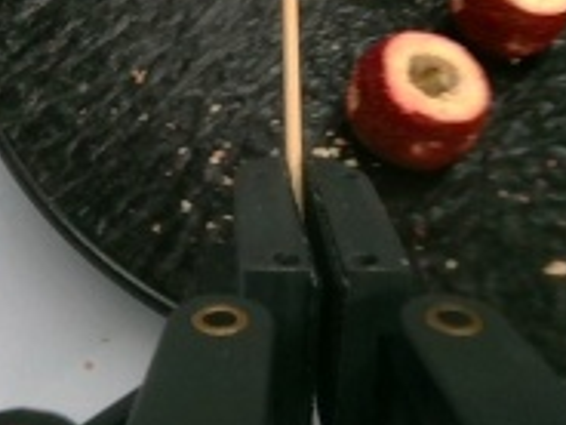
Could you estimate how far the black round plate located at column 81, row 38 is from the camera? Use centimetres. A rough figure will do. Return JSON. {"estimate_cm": 15}
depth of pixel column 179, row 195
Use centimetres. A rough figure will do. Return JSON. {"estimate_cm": 14}
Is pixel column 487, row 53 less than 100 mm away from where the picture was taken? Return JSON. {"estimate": false}
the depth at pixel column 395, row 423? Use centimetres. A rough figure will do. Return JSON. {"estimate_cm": 8}
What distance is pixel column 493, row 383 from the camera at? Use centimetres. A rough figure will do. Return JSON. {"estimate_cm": 6}
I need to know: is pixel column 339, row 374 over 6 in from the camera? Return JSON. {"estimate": false}
